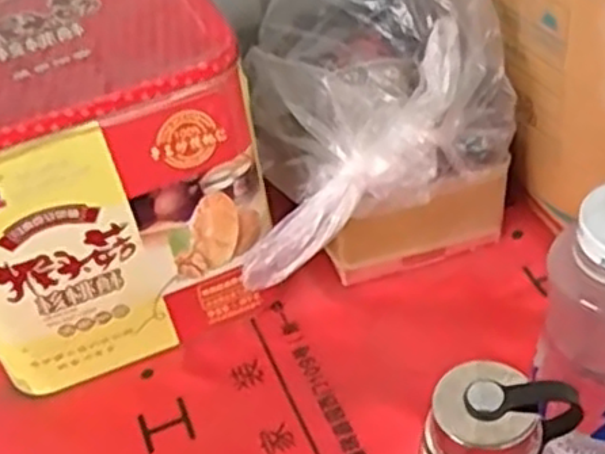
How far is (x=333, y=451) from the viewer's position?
0.68 meters

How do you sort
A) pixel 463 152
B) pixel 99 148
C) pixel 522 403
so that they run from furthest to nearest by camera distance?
pixel 463 152
pixel 99 148
pixel 522 403

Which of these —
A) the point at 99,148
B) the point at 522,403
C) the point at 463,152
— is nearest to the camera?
the point at 522,403

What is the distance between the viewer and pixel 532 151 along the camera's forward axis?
0.79 metres

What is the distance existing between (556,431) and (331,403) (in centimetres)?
25.2

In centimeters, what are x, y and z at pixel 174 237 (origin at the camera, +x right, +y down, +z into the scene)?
(-10.7, 1.0, 70.7)

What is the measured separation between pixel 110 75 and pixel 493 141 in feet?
1.07

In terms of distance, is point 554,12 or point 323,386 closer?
point 554,12

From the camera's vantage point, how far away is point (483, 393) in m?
0.49

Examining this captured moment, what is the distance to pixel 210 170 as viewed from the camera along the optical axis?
26.74 inches

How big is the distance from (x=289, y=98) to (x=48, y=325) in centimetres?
28.5

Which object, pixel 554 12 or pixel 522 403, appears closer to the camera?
pixel 522 403

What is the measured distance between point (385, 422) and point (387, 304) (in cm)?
13.5

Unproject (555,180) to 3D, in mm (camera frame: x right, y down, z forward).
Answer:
(239, -43, 768)

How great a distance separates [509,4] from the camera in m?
0.71

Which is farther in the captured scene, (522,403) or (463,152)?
(463,152)

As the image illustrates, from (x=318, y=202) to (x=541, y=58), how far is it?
231mm

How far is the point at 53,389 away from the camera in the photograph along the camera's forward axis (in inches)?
30.36

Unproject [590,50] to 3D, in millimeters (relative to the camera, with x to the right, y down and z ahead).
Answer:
(227, -138, 648)

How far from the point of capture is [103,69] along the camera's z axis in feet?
2.11

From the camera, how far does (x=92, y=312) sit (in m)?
0.73

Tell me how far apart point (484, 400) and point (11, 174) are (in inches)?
14.53

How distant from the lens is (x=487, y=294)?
0.80 metres
